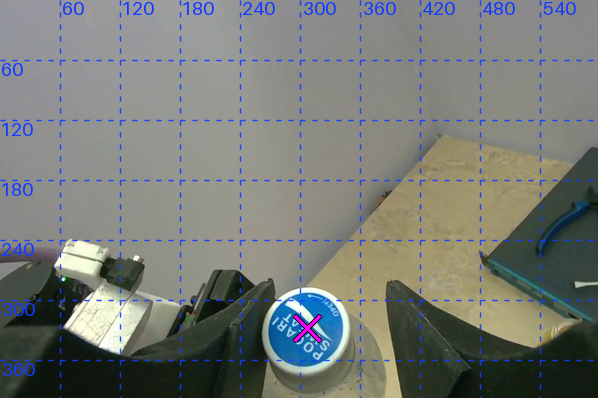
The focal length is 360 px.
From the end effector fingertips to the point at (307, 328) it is 3.3 cm.
